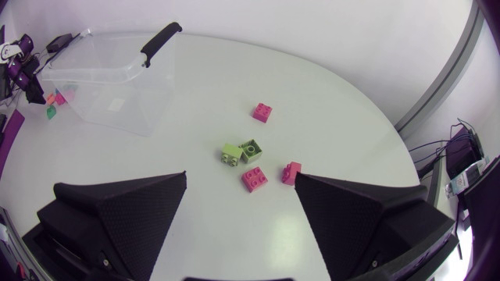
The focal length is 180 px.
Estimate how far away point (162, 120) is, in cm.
34.8
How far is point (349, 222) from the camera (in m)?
0.05
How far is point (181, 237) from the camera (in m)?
0.23
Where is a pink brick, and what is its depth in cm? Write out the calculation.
Position in the image: (254, 179)
Endpoints: (245, 184), (262, 173)
Apparent span = √((262 − 245)² + (184 − 173)²) = 20 px
Real span ≈ 3.4 cm
Distance = focal length × real span ÷ apparent span = 180 × 3.4 ÷ 20 = 30.6 cm
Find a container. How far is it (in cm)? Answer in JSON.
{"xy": [113, 83], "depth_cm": 16.8}
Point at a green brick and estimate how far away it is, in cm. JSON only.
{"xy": [231, 151], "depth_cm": 29.4}
